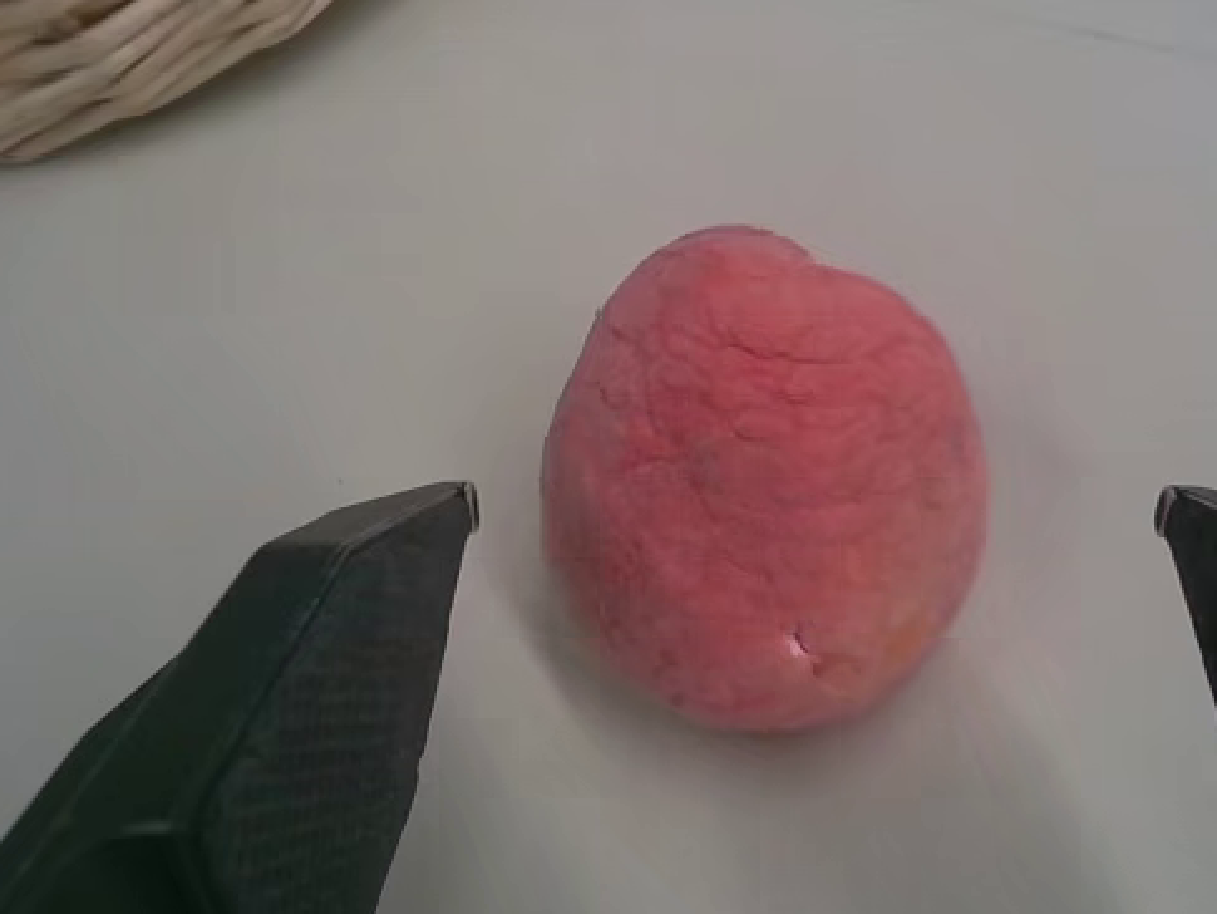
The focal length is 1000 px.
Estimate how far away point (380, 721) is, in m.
0.076
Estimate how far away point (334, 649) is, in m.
0.069
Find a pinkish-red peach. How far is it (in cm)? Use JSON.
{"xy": [769, 485], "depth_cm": 11.8}
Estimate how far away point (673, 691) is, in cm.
12.3
